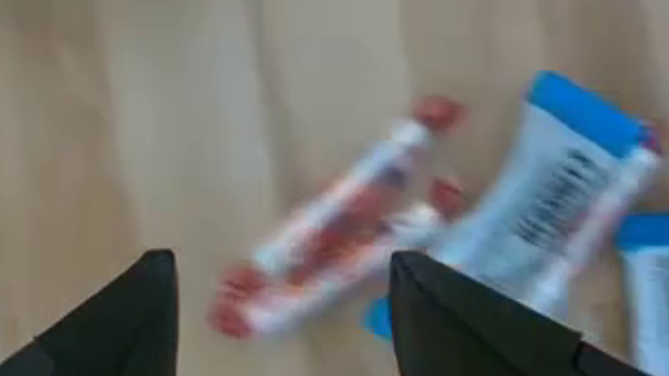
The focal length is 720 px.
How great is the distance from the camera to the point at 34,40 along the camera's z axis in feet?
0.645

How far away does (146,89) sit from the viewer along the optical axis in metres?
0.204

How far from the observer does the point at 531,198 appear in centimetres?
21.5

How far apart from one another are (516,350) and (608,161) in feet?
0.511

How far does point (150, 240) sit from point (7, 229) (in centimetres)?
4.1

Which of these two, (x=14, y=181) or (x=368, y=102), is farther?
(x=368, y=102)

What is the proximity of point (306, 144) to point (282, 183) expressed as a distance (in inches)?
0.55

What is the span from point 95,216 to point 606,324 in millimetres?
157

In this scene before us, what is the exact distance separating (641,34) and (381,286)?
0.115m

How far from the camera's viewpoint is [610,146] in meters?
0.219

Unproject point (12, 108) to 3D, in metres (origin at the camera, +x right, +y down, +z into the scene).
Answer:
(-0.094, -0.023, 0.195)

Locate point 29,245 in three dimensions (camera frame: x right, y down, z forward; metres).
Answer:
(-0.088, 0.017, 0.196)

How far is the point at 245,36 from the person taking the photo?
21.1 centimetres

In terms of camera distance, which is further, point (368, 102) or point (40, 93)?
point (368, 102)

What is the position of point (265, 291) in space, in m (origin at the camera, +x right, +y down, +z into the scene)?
(-0.020, 0.029, 0.204)

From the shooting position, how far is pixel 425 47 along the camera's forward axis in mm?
223

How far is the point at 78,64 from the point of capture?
20.0 cm

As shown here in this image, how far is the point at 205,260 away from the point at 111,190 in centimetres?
3.5

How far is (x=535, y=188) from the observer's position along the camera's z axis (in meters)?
0.216

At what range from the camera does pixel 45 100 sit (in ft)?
0.647
